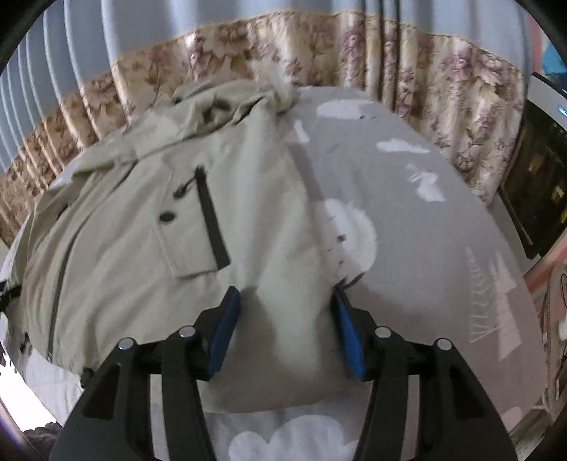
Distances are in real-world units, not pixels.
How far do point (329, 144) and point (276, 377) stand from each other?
0.257 metres

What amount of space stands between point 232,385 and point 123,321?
95 mm

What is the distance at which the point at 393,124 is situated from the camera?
303 millimetres

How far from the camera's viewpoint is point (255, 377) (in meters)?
0.095

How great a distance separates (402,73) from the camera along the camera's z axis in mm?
443

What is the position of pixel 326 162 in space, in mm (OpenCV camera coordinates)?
(47, -78, 231)

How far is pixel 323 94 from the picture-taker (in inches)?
16.71

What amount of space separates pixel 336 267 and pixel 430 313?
7.6 centimetres

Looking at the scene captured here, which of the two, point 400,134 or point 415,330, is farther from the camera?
point 400,134

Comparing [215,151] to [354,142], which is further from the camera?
[354,142]

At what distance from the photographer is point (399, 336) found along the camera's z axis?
2.82 inches

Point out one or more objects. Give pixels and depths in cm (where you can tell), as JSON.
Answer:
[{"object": "hood", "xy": [227, 103], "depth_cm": 28.5}, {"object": "dark cabinet", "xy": [539, 199]}]

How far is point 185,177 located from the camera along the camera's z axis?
21.1 cm

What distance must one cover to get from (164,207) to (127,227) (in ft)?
0.145

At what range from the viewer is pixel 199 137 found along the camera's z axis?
0.260 metres

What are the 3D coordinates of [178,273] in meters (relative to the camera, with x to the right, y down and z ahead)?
(-0.077, 0.030, 0.143)

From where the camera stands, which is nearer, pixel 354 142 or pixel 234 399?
pixel 234 399

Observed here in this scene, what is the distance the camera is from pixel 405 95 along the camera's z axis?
49.1 centimetres
